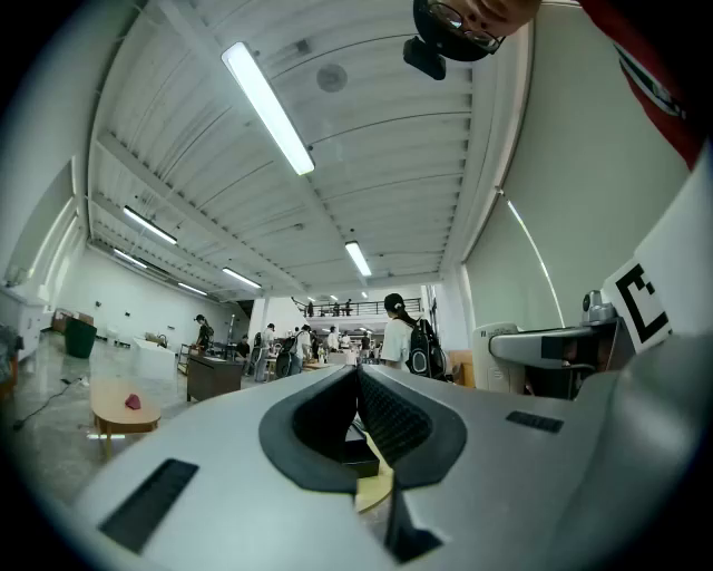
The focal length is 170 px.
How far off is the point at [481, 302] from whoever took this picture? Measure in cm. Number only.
256.6
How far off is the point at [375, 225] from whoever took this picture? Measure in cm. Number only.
279.5
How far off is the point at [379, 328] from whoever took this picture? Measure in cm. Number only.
442.4
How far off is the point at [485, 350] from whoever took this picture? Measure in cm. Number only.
16.3
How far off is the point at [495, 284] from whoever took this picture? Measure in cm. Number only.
214.2
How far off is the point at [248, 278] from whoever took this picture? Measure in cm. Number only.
443.8
